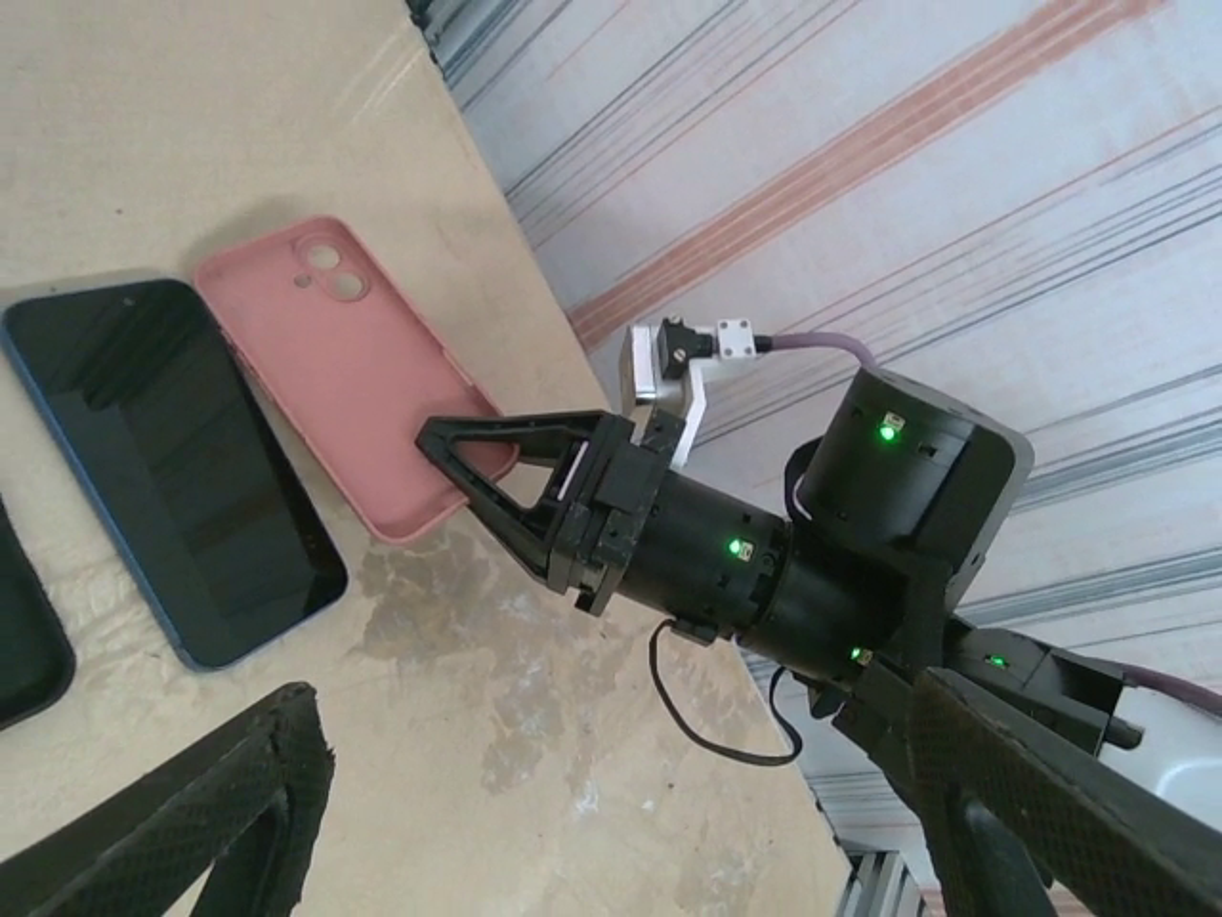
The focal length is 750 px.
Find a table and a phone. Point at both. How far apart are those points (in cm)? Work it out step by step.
Table: pixel (476, 765), depth ≈ 33.4 cm
Phone: pixel (163, 459), depth ≈ 27.6 cm
Offset across the image ≈ 17.5 cm
Depth offset = 33.4 − 27.6 = 5.8 cm
Straight-line distance = √(offset across the image² + depth offset²) = √(17.5² + 5.8²) = 18.4 cm
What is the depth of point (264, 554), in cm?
29.2
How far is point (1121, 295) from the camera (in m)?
0.395
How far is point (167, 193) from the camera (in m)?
0.320
